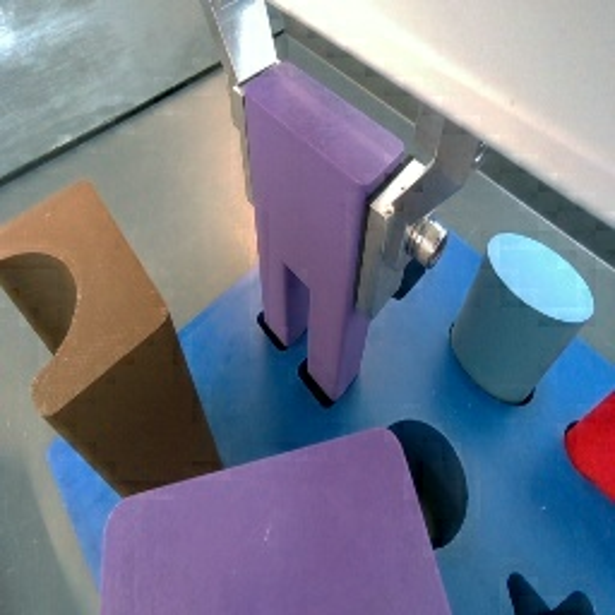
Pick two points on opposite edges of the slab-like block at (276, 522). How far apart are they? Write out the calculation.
Actual size: about 5.1 cm
Edge pixels: (109, 522), (421, 522)
Apparent size = 421 - 109 = 312 px
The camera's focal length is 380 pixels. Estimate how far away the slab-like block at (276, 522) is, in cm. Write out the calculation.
Depth = focal length * actual size / apparent size = 380 * 5.1 / 312 = 6.2 cm
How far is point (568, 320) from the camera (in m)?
0.141
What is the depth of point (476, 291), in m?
0.168
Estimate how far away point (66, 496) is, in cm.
16.0
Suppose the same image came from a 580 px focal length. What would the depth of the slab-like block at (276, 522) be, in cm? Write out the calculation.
Depth = focal length * actual size / apparent size = 580 * 5.1 / 312 = 9.5 cm
